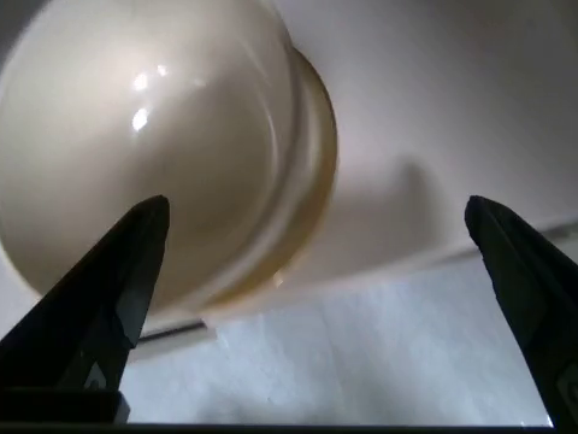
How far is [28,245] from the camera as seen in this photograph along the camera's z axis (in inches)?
6.78

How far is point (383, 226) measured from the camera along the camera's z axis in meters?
0.184

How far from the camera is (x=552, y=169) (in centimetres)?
16.2

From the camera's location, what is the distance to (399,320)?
565mm

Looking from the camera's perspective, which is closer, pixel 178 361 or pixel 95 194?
pixel 95 194

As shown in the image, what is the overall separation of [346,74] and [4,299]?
26.4 centimetres

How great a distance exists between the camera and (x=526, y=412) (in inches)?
19.66

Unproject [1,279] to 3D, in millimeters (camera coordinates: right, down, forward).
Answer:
(-196, 42, 270)

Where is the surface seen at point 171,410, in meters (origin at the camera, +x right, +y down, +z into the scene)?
(-0.201, 0.332, 0.677)

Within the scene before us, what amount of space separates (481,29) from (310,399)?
1.830 feet

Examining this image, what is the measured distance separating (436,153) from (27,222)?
186mm

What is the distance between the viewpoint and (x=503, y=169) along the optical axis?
16.8 centimetres

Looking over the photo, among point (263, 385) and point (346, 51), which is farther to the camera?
point (263, 385)

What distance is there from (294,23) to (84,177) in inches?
5.36

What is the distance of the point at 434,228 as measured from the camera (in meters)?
0.175

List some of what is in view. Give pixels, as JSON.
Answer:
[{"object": "shallow dish", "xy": [318, 133]}, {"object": "cream bowl", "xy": [136, 157]}]

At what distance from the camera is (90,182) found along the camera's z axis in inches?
7.26
